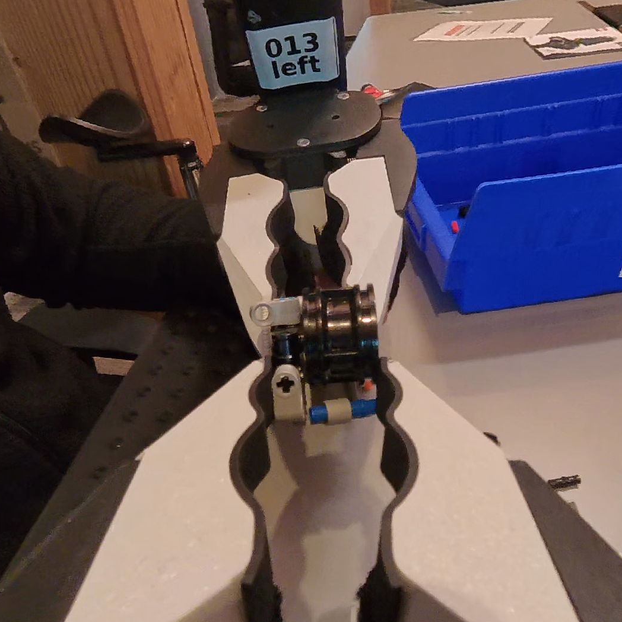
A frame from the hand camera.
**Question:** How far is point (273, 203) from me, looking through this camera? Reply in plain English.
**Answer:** Measured from the camera, point (273, 203) is 21.2 centimetres away.

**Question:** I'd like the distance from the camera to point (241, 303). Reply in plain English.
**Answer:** The photo places point (241, 303) at a depth of 18.1 centimetres.

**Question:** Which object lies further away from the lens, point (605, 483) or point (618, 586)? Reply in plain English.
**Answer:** Measured from the camera, the farther of point (605, 483) and point (618, 586) is point (605, 483).

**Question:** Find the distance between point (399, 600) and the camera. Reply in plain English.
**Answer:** Point (399, 600) lies at roughly 6.3 centimetres from the camera.

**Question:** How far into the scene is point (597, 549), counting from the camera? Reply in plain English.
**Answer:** Point (597, 549) appears at a camera distance of 6.7 centimetres.

